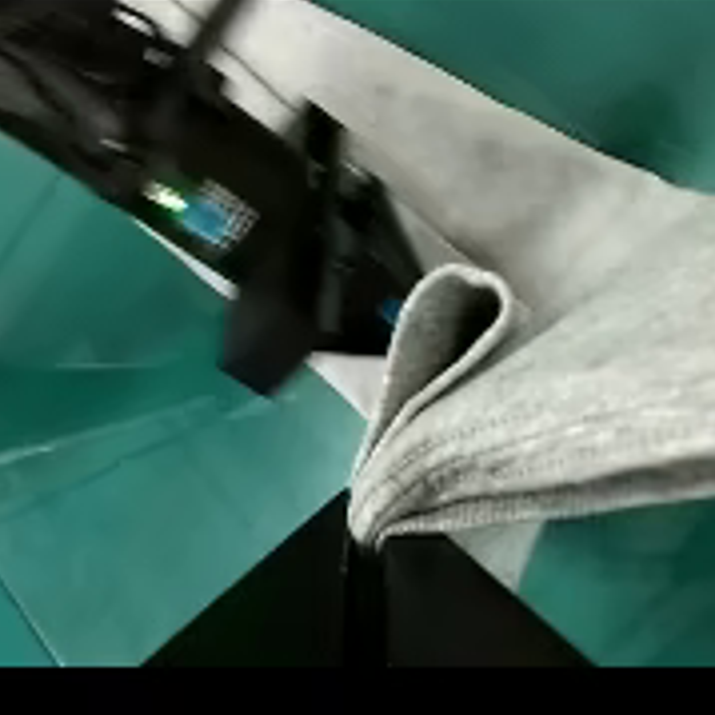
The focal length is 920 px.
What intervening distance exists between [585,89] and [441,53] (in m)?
0.073

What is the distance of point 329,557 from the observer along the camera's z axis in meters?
0.135

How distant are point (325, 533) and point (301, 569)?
0.015m

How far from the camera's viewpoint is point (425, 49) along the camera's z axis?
44.7 cm

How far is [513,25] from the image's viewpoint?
43.3cm

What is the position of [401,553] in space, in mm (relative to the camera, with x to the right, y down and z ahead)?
(7, 30, 138)

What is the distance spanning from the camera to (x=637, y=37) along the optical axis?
1.335 feet

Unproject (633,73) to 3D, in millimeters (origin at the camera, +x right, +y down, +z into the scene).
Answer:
(118, -122, 404)

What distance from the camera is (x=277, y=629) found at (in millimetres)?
111

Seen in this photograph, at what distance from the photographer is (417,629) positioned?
114mm

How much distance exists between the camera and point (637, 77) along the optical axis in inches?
15.87

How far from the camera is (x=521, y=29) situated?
431mm

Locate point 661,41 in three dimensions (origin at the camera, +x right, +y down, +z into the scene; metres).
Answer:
(0.129, -0.135, 0.402)

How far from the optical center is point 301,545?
0.139 m

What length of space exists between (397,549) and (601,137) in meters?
0.311
